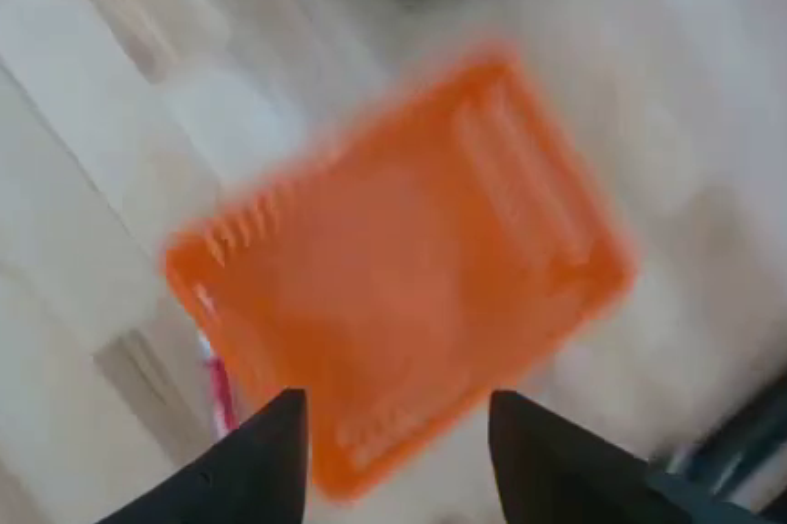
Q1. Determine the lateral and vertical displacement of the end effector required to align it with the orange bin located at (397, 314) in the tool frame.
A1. Right by 0.6 inches and down by 1.8 inches

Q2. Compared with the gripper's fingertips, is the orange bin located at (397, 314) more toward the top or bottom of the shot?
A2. Top

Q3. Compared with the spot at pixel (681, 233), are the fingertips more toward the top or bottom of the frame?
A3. Bottom

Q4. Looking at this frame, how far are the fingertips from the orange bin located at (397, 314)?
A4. Roughly 6.7 inches

